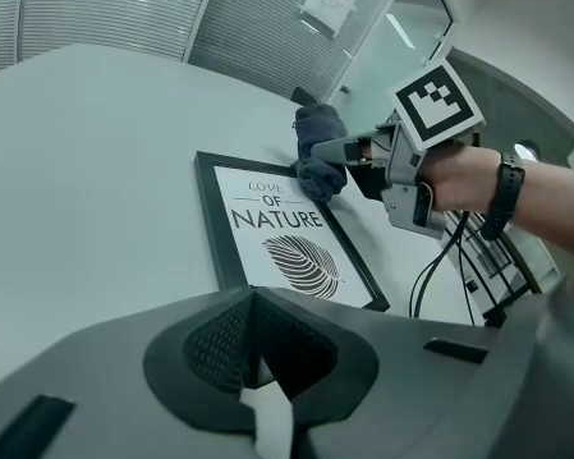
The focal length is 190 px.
[request] What is the depth value of the spot at pixel [380, 182]? [millimetres]
[reply] 238 mm
[request] What is the depth value of the spot at pixel [134, 148]? [millimetres]
[reply] 144 mm
[request] What is the depth value of the spot at pixel [206, 64]? [millimetres]
[reply] 826 mm
[request] What is the depth value of the spot at pixel [331, 134]? [millimetres]
[reply] 235 mm
[request] What is the depth value of the spot at pixel [230, 223]? [millimetres]
[reply] 149 mm
